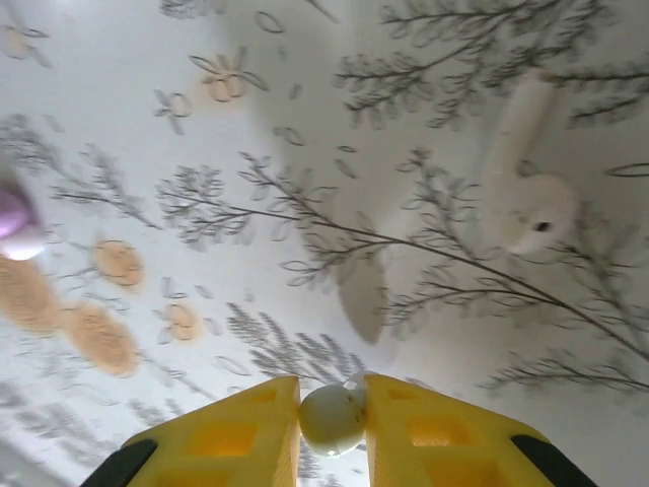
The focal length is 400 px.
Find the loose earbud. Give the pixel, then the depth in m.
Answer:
(522, 194), 0.073 m

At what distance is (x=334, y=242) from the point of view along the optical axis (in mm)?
98

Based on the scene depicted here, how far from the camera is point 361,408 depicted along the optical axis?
3.53 inches

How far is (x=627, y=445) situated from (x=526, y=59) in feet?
0.301

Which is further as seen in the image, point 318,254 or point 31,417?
point 31,417

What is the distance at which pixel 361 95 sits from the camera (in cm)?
8.2

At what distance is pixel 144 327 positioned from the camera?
13.3 centimetres

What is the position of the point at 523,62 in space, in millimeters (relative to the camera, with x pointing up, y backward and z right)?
(33, -71, 36)

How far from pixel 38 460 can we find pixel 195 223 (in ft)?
0.606

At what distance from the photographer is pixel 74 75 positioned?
0.337ft

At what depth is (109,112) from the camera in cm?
10.4

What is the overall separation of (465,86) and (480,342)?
5.8 centimetres

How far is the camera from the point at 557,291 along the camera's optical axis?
0.085 metres

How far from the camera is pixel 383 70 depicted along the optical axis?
0.079m

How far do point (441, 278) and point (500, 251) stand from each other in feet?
0.047

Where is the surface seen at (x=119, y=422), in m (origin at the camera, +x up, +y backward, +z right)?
(-0.074, -0.162, -0.086)

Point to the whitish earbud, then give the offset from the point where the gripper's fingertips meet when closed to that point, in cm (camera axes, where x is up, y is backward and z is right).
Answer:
[332,418], offset (-0.3, 0.7, 0.0)

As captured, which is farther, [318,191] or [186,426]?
[318,191]

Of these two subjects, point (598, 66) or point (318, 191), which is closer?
point (598, 66)
